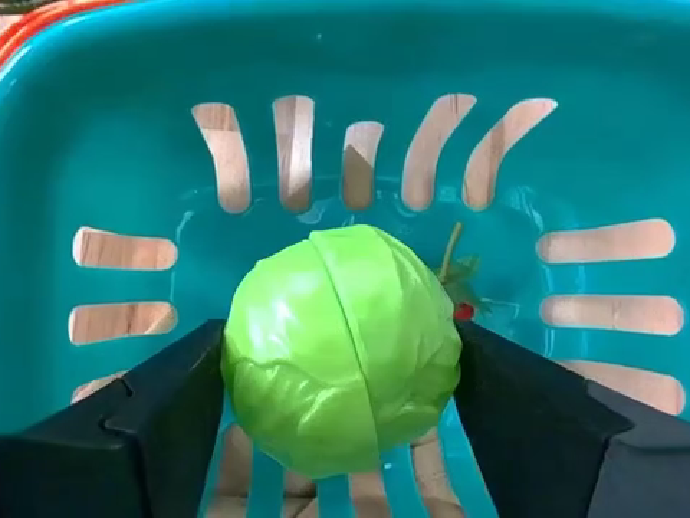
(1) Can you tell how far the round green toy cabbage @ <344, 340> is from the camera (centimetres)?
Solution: 8.6 cm
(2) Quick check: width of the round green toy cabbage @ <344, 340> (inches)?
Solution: 2.0 in
